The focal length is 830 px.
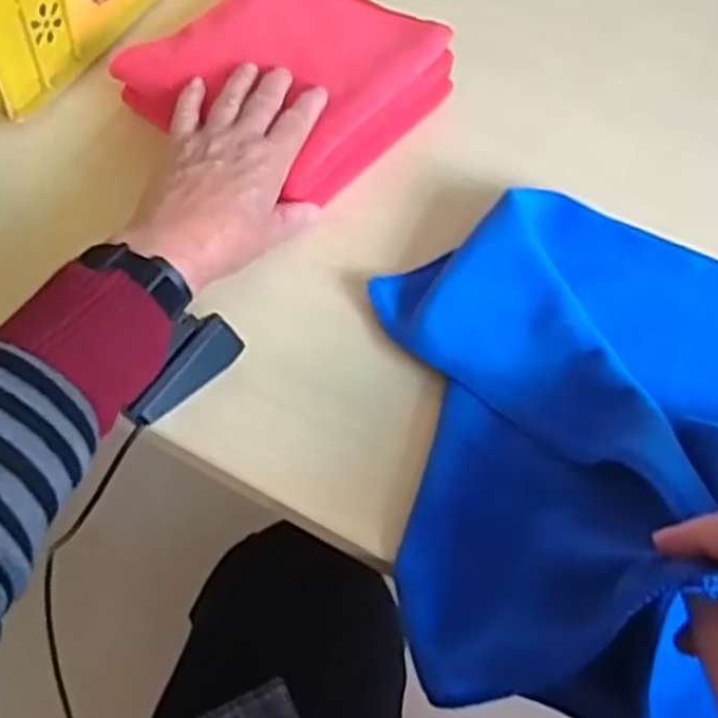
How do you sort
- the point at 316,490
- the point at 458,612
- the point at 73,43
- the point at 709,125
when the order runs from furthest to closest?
the point at 709,125
the point at 73,43
the point at 316,490
the point at 458,612

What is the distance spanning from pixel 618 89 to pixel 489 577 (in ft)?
1.594

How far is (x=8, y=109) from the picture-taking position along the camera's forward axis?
0.561m

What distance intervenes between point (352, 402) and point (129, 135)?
11.35 inches

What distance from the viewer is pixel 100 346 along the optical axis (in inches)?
15.19

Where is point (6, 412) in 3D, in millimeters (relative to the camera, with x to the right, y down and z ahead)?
(-146, 22, 341)

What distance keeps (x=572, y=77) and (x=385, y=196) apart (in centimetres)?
26.8

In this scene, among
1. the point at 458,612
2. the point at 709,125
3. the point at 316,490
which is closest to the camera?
the point at 458,612

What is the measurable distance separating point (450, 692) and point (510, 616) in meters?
0.043

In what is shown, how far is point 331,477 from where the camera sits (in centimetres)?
45.9

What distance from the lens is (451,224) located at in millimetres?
555

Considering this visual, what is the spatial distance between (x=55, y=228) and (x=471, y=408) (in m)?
0.353

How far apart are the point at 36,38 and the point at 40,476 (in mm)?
354

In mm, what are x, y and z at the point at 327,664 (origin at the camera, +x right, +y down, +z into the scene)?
(-24, 219, 625)

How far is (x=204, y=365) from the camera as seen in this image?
448 mm

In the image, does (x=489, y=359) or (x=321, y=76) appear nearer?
(x=489, y=359)

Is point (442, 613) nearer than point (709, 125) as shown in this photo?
Yes

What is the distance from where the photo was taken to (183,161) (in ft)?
1.537

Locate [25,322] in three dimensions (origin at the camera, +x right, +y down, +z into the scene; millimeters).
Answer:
(-156, -17, 381)

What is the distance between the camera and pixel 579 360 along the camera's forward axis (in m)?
0.467

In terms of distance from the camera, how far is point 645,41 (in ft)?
2.414

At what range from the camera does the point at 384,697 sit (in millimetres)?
636

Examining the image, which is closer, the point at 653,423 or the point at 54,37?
the point at 653,423
